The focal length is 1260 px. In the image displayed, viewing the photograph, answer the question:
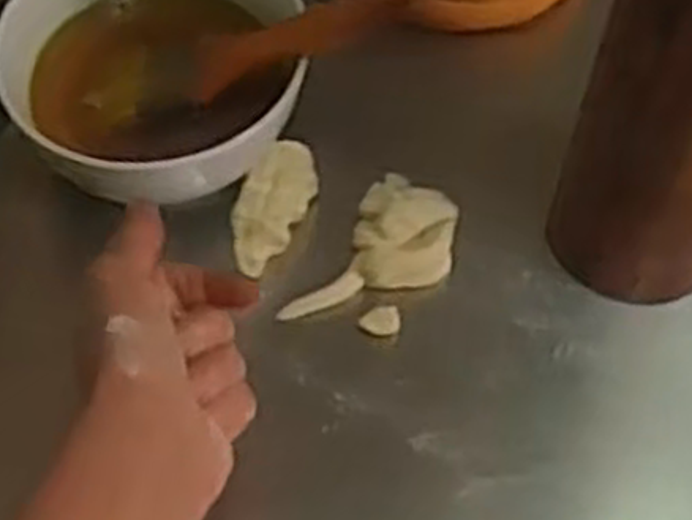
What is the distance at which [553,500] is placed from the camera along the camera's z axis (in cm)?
56.7

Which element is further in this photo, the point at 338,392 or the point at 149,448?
the point at 338,392

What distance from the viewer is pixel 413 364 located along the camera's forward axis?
0.595m

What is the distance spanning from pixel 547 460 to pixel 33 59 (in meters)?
0.307

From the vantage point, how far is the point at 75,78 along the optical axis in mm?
618

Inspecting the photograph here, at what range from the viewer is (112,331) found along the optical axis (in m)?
0.437

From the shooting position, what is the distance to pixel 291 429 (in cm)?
56.9

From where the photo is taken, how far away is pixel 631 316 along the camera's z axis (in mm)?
613

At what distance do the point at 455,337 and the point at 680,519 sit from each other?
123mm

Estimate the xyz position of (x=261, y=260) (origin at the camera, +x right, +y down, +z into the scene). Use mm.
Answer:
(-41, 0, 609)

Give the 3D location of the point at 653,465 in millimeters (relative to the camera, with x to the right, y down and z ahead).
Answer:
(133, 89, 577)

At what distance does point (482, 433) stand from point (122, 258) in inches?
7.60

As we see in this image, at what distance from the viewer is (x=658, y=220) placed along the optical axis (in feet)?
1.831

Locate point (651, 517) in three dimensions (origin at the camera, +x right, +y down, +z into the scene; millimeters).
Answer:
(129, 109, 564)

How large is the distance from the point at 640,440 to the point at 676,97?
16.8 cm

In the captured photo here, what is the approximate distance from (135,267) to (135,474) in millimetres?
94

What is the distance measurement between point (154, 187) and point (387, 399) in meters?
0.146

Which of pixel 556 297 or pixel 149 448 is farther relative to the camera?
pixel 556 297

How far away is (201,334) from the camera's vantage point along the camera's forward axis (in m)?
0.498

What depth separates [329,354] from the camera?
593 millimetres
